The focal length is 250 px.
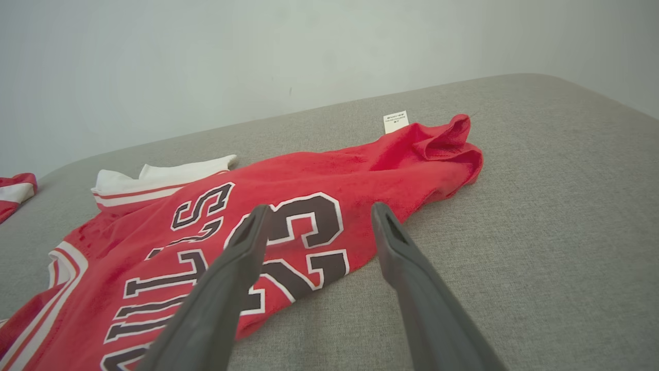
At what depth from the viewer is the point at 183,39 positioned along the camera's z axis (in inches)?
21.55

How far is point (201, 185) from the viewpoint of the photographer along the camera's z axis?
22.2 cm

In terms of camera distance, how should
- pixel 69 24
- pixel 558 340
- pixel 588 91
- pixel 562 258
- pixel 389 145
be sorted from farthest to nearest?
pixel 69 24 → pixel 588 91 → pixel 389 145 → pixel 562 258 → pixel 558 340

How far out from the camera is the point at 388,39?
0.54 meters

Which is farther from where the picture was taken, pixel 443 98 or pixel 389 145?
pixel 443 98

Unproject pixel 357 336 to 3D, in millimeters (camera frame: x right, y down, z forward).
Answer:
(16, 80, 153)

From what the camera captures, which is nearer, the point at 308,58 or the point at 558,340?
the point at 558,340

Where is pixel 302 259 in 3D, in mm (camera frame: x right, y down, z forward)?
(-19, 38, 176)

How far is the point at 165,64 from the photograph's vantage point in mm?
578

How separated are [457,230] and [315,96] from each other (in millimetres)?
528

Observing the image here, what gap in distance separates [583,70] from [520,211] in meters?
0.64

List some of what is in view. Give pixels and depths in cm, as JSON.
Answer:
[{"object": "jersey", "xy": [288, 206], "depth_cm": 17.6}]

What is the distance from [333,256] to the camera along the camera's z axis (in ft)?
0.59

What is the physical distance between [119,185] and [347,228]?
0.25 metres

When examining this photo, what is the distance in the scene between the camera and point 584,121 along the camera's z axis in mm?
261

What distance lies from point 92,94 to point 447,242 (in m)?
0.89

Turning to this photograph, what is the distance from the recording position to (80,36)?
1.786ft

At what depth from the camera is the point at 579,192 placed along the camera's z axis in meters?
0.19
